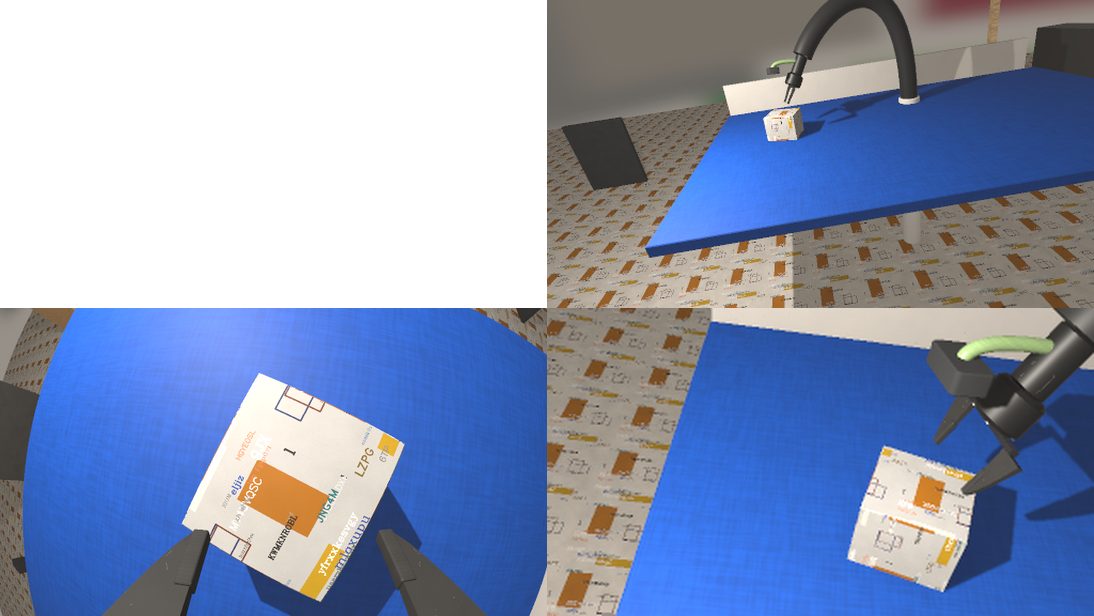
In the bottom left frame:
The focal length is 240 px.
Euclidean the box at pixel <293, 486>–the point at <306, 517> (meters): 0.020
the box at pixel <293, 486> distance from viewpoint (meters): 0.137
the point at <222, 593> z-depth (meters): 0.227
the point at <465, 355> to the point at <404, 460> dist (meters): 0.176
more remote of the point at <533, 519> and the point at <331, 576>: point at <533, 519>
